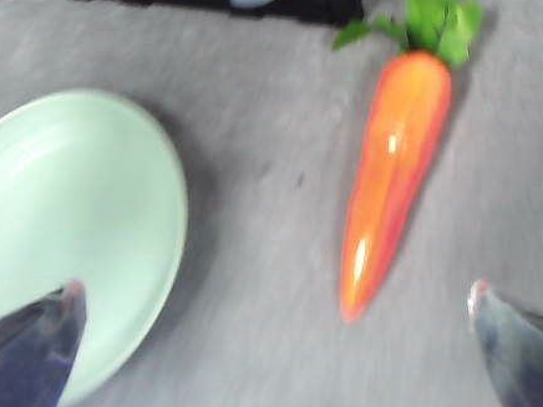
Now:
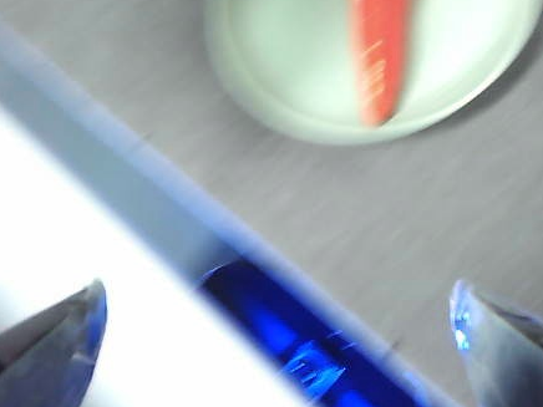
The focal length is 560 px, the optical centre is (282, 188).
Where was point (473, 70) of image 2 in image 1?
[158, 291]
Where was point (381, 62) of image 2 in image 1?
hidden
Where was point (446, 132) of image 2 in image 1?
[156, 358]
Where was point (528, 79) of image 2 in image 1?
[213, 280]
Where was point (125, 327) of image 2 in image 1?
out of view
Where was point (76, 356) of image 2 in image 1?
on the gripper
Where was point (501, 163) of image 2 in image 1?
[210, 376]
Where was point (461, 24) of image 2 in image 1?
[143, 244]
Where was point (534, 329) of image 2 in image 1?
on the gripper
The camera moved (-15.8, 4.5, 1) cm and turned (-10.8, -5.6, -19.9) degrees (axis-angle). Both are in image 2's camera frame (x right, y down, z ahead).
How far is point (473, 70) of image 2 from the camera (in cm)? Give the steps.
In image 1: (158, 291)
Lens distortion: small
Corrected for the turn = (158, 291) rotated by (10.8, 5.6, 19.9) degrees = (206, 148)
Shift in x = 206 - 473 = -267 px
Pixels from centre = 206 - 282 = -76 px
Depth = (focal length * move right - pixels from centre * move ahead) / shift = (560 * (-15.8) - (-76) * 1) / (-267) = (-8848 - (-76)) / (-267) = -8772 / (-267) = 32.9 cm
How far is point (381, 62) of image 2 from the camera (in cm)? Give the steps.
In image 1: hidden, so can't triangulate
Depth by eye: about 33.3 cm
